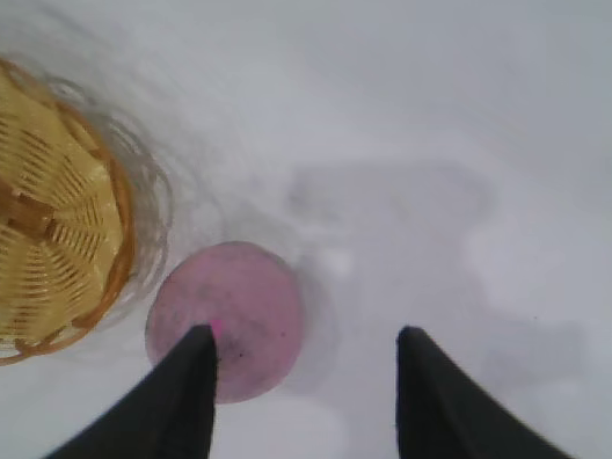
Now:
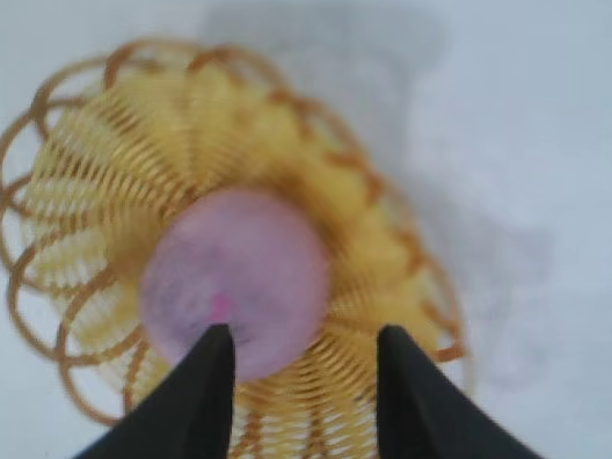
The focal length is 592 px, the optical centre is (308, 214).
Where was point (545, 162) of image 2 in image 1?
[184, 44]
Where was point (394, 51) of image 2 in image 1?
[47, 7]
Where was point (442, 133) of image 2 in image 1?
[101, 51]
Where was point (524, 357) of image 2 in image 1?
[233, 202]
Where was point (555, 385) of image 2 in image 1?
[267, 217]
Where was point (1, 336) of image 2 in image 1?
out of view
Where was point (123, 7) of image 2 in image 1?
out of view
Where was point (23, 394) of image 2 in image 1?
out of view
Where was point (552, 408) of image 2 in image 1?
[273, 239]
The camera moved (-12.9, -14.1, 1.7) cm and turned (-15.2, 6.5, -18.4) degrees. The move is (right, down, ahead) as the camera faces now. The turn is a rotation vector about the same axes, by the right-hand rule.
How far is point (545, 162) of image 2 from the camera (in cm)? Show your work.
Same point in image 1: (184, 44)
Lens distortion: small
Corrected for the turn = (184, 44) rotated by (15.2, -6.5, 18.4) degrees = (189, -200)
Parallax in y = -200 − 162 = -362 px
Pixels from centre = -200 − 214 = -414 px
Depth = (focal length × move down − pixels from centre × move ahead) / parallax = (592 × (-14.1) − (-414) × 1.7) / (-362) = (-8347.2 − (-703.8)) / (-362) = -7643.4 / (-362) = 21.1 cm
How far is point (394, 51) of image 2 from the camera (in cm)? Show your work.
Same point in image 1: (47, 7)
Lens distortion: small
Corrected for the turn = (47, 7) rotated by (15.2, -6.5, 18.4) degrees = (37, -317)
Parallax in y = -317 − 51 = -368 px
Pixels from centre = -317 − 214 = -531 px
Depth = (focal length × move down − pixels from centre × move ahead) / parallax = (592 × (-14.1) − (-531) × 1.7) / (-368) = (-8347.2 − (-902.7)) / (-368) = -7444.5 / (-368) = 20.2 cm
